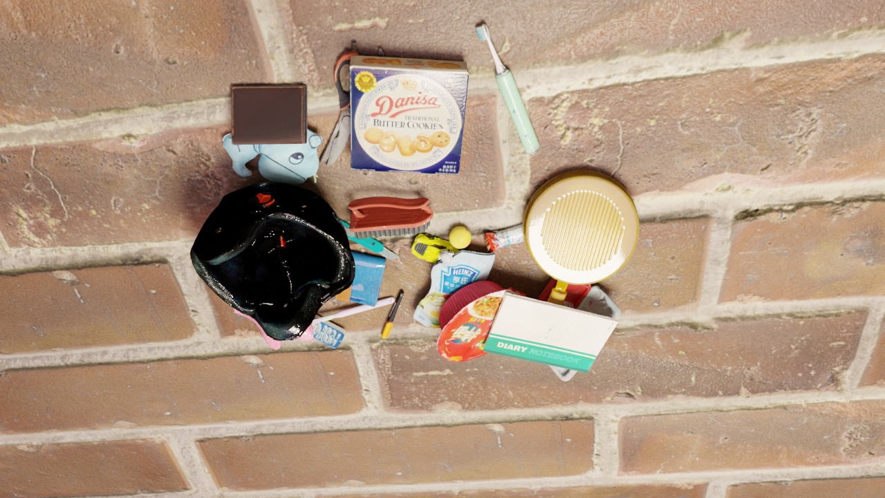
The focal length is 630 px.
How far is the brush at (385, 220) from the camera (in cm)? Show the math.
Opposite edges: (350, 218), (432, 213)
Real size across the view ≈ 14.4 cm
Size in the image = √((432 − 350)² + (218 − 213)²) = 82 px
Distance from the camera = focal length × real size / size in the image = 630 × 14.4 / 82 = 110.6 cm
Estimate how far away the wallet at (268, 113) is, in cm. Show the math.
Opposite edges: (231, 113), (306, 113)
Real size across the view ≈ 12.1 cm
Size in the image = 306 − 231 = 75 px
Distance from the camera = focal length × real size / size in the image = 630 × 12.1 / 75 = 101.6 cm
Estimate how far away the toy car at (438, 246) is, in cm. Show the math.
Opposite edges: (414, 237), (457, 251)
Real size across the view ≈ 8.4 cm
Size in the image = √((457 − 414)² + (251 − 237)²) = 45 px
Distance from the camera = focal length × real size / size in the image = 630 × 8.4 / 45 = 117.6 cm
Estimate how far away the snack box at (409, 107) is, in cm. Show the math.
Opposite edges: (409, 58), (409, 171)
Real size across the view ≈ 18.1 cm
Size in the image = 171 − 58 = 113 px
Distance from the camera = focal length × real size / size in the image = 630 × 18.1 / 113 = 100.9 cm
